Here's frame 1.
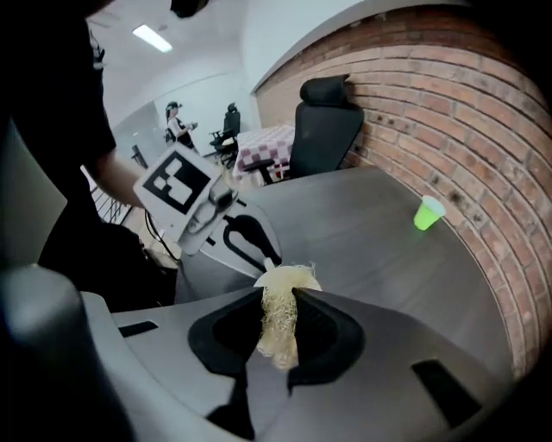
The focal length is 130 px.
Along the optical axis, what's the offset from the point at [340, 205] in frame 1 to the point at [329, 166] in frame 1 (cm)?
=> 31.6cm
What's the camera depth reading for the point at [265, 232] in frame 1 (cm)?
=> 19.2cm
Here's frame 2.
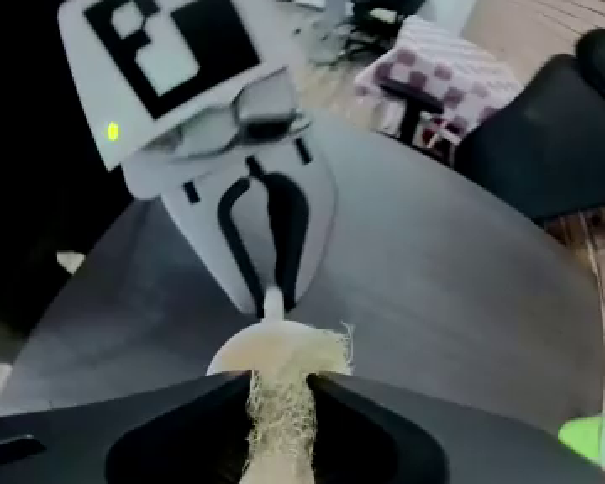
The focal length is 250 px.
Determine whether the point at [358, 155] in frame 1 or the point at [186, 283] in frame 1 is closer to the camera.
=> The point at [186, 283] in frame 1
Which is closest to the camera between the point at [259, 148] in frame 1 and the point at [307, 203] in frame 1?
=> The point at [307, 203] in frame 1
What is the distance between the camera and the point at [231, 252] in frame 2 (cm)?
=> 14.6cm
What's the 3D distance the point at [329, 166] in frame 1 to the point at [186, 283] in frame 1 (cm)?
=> 81.6cm
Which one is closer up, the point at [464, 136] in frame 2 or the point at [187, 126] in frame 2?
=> The point at [187, 126] in frame 2
